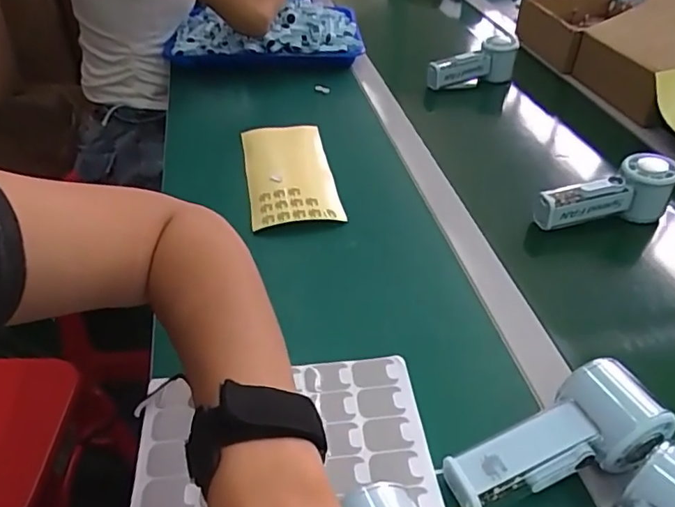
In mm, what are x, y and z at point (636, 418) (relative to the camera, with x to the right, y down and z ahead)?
(199, 109, 360)

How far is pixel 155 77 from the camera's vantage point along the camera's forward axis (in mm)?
917

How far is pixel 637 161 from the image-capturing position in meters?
0.60

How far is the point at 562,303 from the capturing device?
50.5 cm

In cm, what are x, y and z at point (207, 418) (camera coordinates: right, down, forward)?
(-5.9, 7.5, 24.9)

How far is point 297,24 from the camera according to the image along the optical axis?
2.980 feet

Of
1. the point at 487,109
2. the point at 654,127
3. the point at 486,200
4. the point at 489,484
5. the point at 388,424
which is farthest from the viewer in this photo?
the point at 486,200

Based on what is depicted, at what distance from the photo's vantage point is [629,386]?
375mm

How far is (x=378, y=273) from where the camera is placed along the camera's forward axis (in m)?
0.60

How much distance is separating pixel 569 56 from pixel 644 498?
0.75 meters

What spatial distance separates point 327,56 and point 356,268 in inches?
17.92

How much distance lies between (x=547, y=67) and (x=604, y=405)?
699 mm

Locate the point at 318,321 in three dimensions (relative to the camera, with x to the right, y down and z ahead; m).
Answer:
(-0.022, 0.077, 0.613)

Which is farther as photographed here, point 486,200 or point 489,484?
point 486,200

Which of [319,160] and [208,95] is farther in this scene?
[208,95]

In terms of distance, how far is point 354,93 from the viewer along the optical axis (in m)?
0.83

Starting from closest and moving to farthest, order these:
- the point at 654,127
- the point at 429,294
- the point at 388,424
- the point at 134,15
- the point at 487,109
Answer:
the point at 388,424 → the point at 429,294 → the point at 654,127 → the point at 134,15 → the point at 487,109

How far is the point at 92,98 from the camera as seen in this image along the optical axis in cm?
93.9

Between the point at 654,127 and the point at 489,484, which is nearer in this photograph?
the point at 489,484

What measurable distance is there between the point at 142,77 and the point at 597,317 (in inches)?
30.70

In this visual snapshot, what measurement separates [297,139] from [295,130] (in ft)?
0.07

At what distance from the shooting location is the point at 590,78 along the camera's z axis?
0.85 metres

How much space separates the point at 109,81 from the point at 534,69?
2.316 feet
